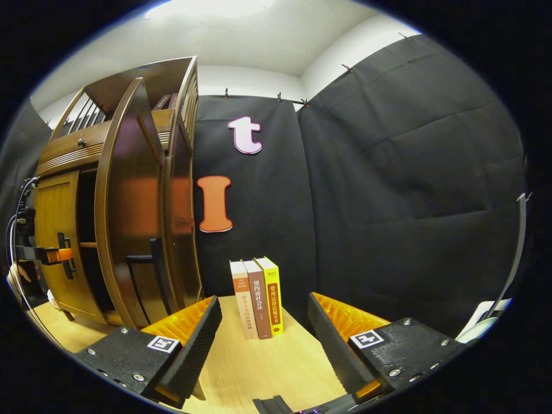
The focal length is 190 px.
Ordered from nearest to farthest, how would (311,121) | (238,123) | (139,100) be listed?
(139,100)
(238,123)
(311,121)

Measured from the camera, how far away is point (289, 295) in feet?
3.199

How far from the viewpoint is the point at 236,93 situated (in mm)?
1102

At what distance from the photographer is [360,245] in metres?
0.804

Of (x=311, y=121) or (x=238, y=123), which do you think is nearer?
(x=238, y=123)

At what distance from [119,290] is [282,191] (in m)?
0.986

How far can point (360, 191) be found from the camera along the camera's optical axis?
2.687ft

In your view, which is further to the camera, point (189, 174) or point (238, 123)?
point (238, 123)

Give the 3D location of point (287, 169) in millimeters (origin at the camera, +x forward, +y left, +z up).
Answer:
(1075, -73, 251)

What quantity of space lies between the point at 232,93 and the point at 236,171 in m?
0.745

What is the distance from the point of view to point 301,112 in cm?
122.8

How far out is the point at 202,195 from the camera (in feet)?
2.976

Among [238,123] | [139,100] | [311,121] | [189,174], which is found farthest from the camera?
[311,121]

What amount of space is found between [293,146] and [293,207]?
0.444m

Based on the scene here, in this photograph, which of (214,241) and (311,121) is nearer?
(214,241)

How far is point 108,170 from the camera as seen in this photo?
0.316 ft

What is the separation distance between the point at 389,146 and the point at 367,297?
2.599 ft

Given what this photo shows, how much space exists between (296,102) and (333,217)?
1046mm

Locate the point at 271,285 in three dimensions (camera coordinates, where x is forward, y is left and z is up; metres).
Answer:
(0.459, 0.008, -0.242)

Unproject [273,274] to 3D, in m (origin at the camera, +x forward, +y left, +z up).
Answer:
(0.463, 0.003, -0.205)

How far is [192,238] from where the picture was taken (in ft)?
2.314

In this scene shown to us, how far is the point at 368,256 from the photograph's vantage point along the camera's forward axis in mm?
757

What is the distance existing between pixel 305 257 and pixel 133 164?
3.338 feet
